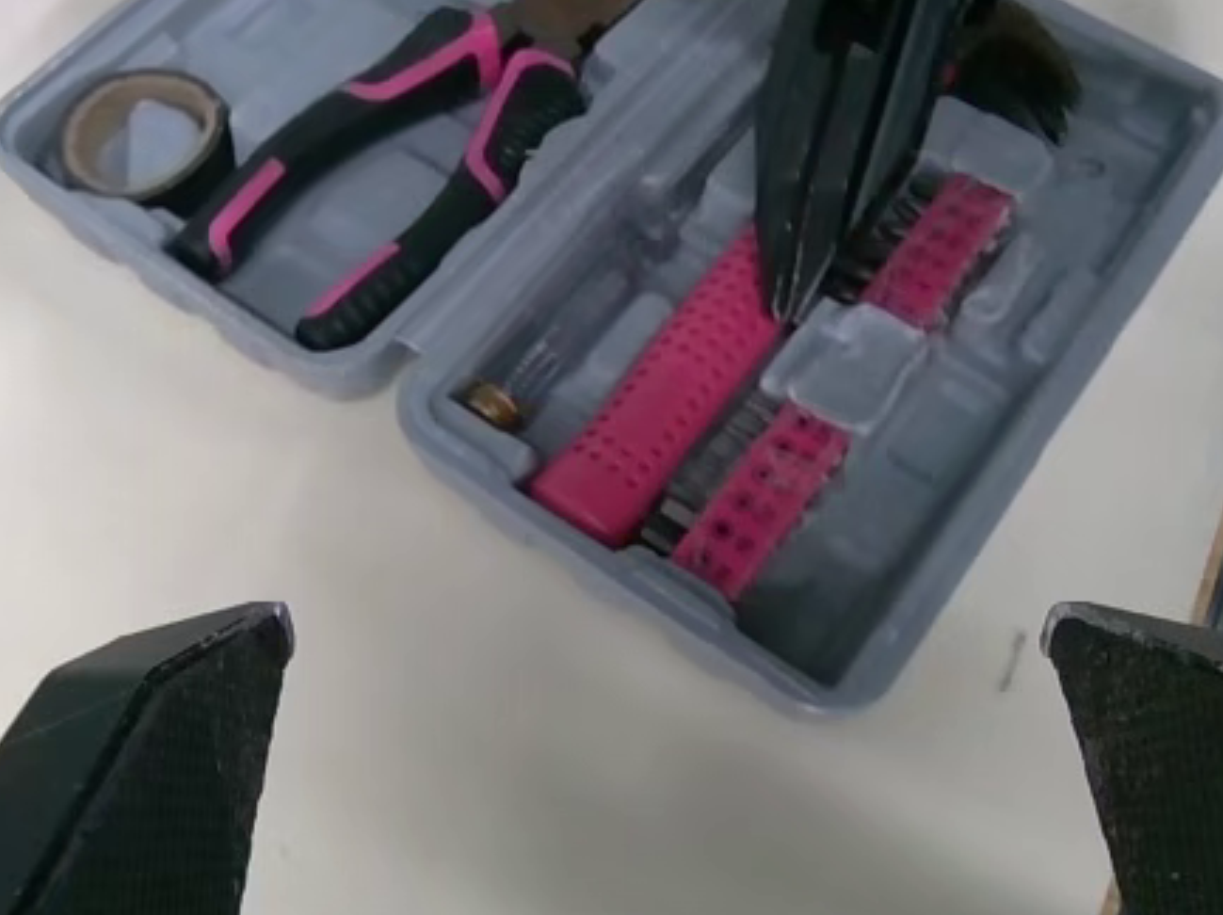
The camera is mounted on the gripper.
**In this image, is the tape roll narrower than 0.02 m?**
no

**In three-dimensional space, how far apart are the tape roll located at <97, 125> and the pink-handled pliers located at <518, 49>, in meters? Number only.**
0.107

